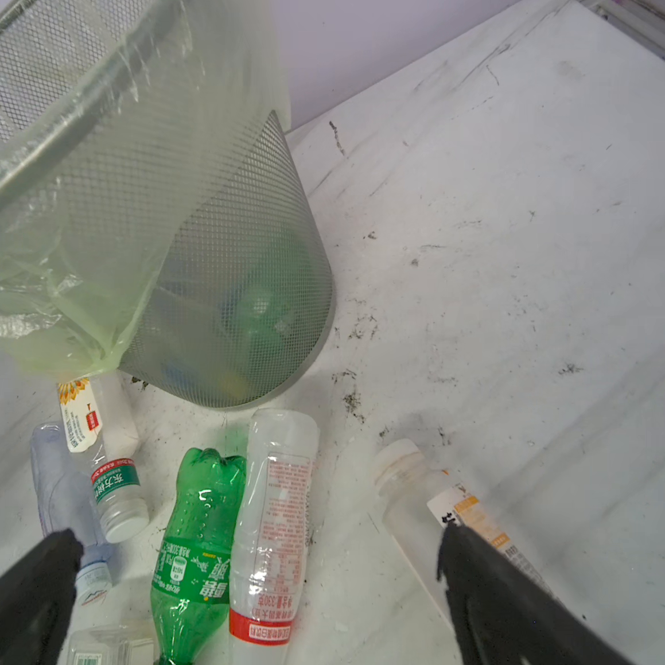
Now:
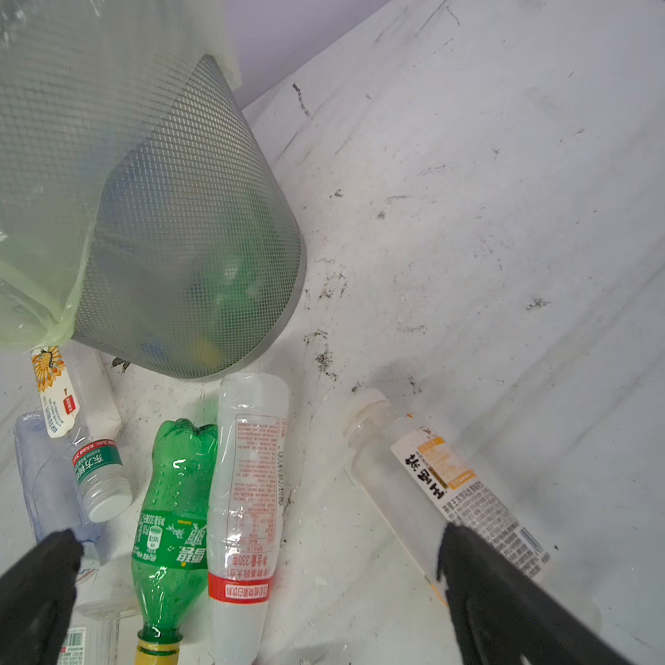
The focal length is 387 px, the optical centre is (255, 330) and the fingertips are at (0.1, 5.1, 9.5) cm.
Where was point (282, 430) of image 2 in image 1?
[311, 470]
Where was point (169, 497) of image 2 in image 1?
[194, 528]
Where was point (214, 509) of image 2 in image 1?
[240, 545]
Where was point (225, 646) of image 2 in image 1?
out of view
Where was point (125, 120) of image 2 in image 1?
[202, 180]
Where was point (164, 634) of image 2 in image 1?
out of view
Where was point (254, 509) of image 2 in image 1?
[282, 550]
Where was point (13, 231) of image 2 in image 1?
[88, 276]
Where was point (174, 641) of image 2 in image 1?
out of view
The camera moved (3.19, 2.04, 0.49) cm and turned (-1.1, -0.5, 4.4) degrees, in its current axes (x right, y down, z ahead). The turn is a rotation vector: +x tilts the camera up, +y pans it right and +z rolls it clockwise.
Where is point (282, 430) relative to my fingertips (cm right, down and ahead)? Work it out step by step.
Match in image 1: (311, 470)
Lens distortion: small
With the camera's turn undone = (311, 470) rotated by (1.1, 0.5, -4.4) degrees = (324, 457)
Disparity in x = 324 - 282 = 42 px
Pixels from centre = 324 - 255 = 69 px
Depth = (focal length × move right - pixels from centre × move ahead) / disparity = (387 × 3.19 - 69 × 0.49) / 42 = (1234.53 - 33.81) / 42 = 1200.72 / 42 = 28.6 cm
Right of the camera ≈ 2.0 cm
Down from the camera ≈ 6.9 cm
Offset = (right, down, depth) - fingertips = (2.0, 6.9, 28.6) - (0.1, 5.1, 9.5) = (1.9, 1.8, 19.1) cm
Between the fingers? no
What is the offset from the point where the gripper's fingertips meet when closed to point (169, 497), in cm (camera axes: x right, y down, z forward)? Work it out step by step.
Match in image 1: (194, 528)
Lens distortion: small
With the camera's turn undone = (194, 528) rotated by (1.1, 0.5, -4.4) degrees = (213, 522)
Disparity in x = 213 - 169 = 44 px
Pixels from centre = 213 - 255 = -42 px
Depth = (focal length × move right - pixels from centre × move ahead) / disparity = (387 × 3.19 - (-42) × 0.49) / 44 = (1234.53 - (-20.58)) / 44 = 1255.11 / 44 = 28.5 cm
Right of the camera ≈ -6.3 cm
Down from the camera ≈ 11.5 cm
Offset = (right, down, depth) - fingertips = (-6.3, 11.5, 28.5) - (0.1, 5.1, 9.5) = (-6.4, 6.4, 19.0) cm
Between the fingers? no
